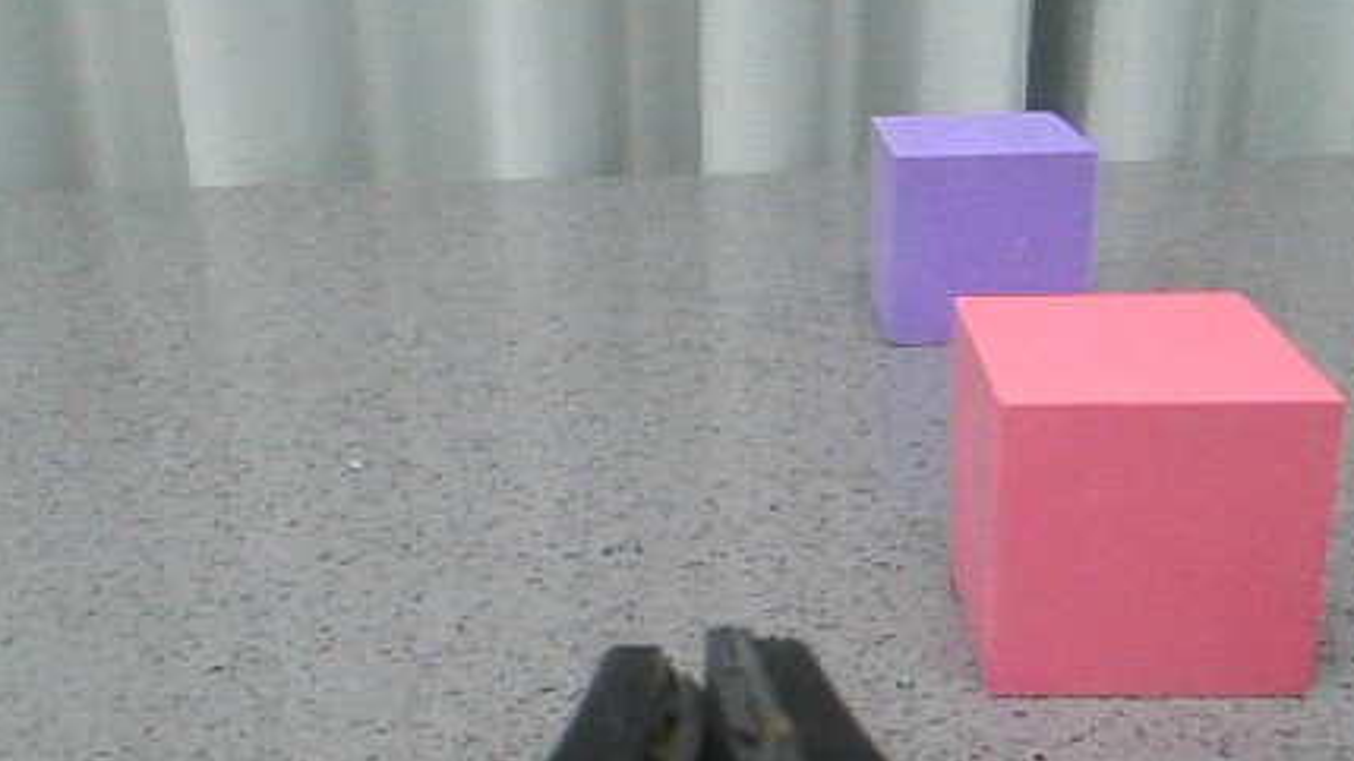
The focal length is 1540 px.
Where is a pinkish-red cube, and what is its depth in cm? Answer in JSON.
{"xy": [1147, 440], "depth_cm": 27.6}
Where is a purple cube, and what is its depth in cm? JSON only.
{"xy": [979, 197], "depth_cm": 46.4}
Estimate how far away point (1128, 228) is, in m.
0.60
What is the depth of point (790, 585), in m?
0.34
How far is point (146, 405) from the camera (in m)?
0.45
